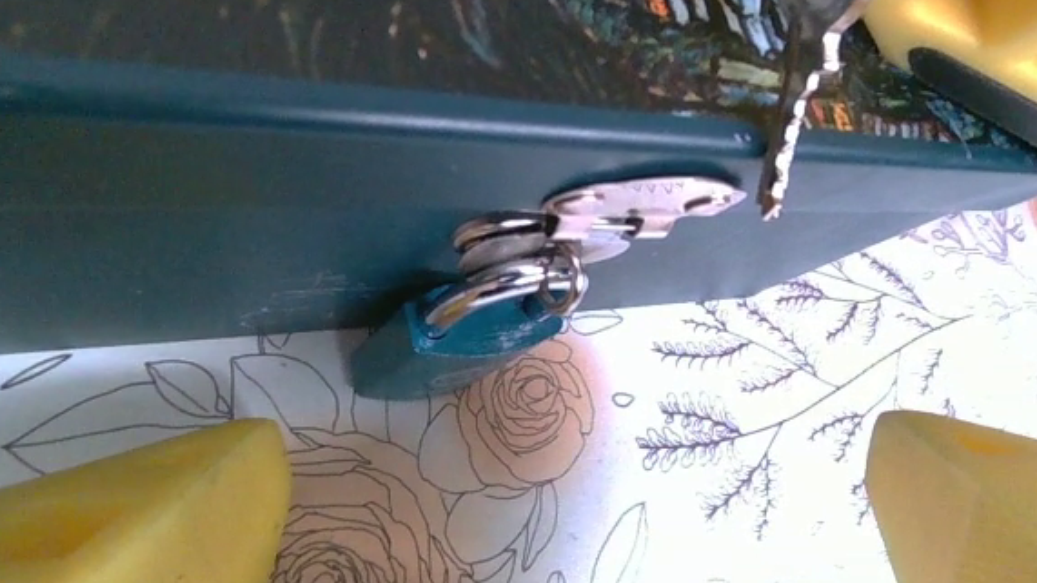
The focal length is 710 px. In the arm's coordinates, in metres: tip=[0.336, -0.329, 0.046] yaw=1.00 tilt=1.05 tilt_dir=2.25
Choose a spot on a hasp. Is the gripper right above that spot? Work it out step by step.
Hasp: at (612, 206)
Going straight down, the gripper lands at: (492, 473)
Gap right in the picture ≈ -0.014 m, ignoring height (the point only appears right of the landing spot because of the viewpoint)
Gap up in the picture ≈ 0.017 m
Picture right, in the arm's axes = (cos(yaw), sin(yaw)) = (cos(1.00), sin(1.00)) = (0.540, 0.841)
Picture up, in the arm's axes = (-sin(yaw), cos(yaw)) = (-0.841, 0.540)
Move = gap right × picture right + gap up × picture up = -0.014 × (0.540, 0.841) + 0.017 × (-0.841, 0.540) = (-0.022, -0.003) m
Target = tip + move = (0.336, -0.329) + (-0.022, -0.003) = (0.314, -0.332) m
Length of the move = √((-0.022)² + (-0.003)²) = 0.022 m
Lined up (within 0.02 m)? 0.022 ≥ 0.02, so no
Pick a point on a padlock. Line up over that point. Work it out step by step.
Padlock: at (471, 336)
Going straight down, the gripper lands at: (492, 473)
Gap right in the picture ≈ -0.015 m
Gap up in the picture ≈ 0.013 m
Picture right, in the arm's axes = (cos(yaw), sin(yaw)) = (cos(1.00), sin(1.00)) = (0.540, 0.841)
Picture up, in the arm's axes = (-sin(yaw), cos(yaw)) = (-0.841, 0.540)
Move = gap right × picture right + gap up × picture up = -0.015 × (0.540, 0.841) + 0.013 × (-0.841, 0.540) = (-0.019, -0.006) m
Target = tip + move = (0.336, -0.329) + (-0.019, -0.006) = (0.317, -0.335) m
Length of the move = √((-0.019)² + (-0.006)²) = 0.01992 m
Lined up already (within 0.02 m)? 0.01992 < 0.02, so yes
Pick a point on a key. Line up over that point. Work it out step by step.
Key: at (790, 97)
Going straight down, the gripper lands at: (492, 473)
Gap right in the picture ≈ -0.003 m
Gap up in the picture ≈ 0.024 m
Picture right, in the arm's axes = (cos(yaw), sin(yaw)) = (cos(1.00), sin(1.00)) = (0.540, 0.841)
Picture up, in the arm's axes = (-sin(yaw), cos(yaw)) = (-0.841, 0.540)
Move = gap right × picture right + gap up × picture up = -0.003 × (0.540, 0.841) + 0.024 × (-0.841, 0.540) = (-0.022, 0.010) m
Target = tip + move = (0.336, -0.329) + (-0.022, 0.010) = (0.314, -0.319) m
Length of the move = √((-0.022)² + 0.010²) = 0.024 m
Lined up already (within 0.02 m)? 0.024 ≥ 0.02, so no
